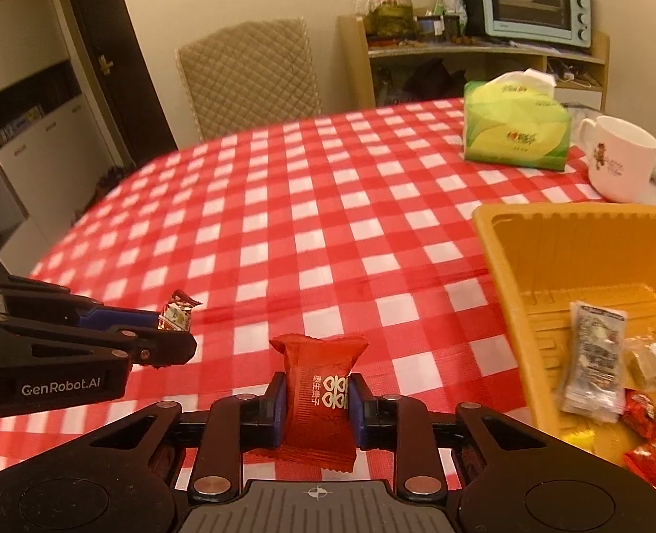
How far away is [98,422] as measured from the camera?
0.730 ft

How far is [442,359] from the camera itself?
22.3 centimetres

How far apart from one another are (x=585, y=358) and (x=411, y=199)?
240 millimetres

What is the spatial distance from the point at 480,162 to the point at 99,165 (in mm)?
3056

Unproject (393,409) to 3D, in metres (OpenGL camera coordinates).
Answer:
(0.019, -0.040, -0.094)

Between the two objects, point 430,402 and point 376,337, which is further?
point 376,337

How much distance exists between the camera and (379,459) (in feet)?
0.589

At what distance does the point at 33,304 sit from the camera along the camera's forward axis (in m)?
0.141

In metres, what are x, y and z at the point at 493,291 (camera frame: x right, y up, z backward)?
(0.127, -0.017, -0.257)

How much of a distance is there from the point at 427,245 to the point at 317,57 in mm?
1161

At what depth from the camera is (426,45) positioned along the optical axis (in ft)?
2.835

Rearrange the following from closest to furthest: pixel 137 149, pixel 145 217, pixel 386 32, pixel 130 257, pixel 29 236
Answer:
pixel 130 257, pixel 145 217, pixel 386 32, pixel 29 236, pixel 137 149

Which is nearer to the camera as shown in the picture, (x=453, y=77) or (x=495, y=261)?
(x=495, y=261)

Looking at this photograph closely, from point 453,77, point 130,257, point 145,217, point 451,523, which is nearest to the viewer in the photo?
point 451,523

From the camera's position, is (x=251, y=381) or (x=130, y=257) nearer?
(x=251, y=381)

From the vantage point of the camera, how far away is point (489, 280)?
26.4 centimetres

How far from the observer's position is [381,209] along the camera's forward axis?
36.2 centimetres

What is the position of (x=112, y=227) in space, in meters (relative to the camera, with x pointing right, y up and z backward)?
(-0.313, 0.062, -0.457)

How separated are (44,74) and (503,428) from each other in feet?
10.597

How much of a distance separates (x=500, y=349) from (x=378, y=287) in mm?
106

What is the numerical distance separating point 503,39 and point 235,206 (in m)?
1.077

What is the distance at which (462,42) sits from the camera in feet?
2.903

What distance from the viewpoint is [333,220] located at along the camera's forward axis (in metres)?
0.361
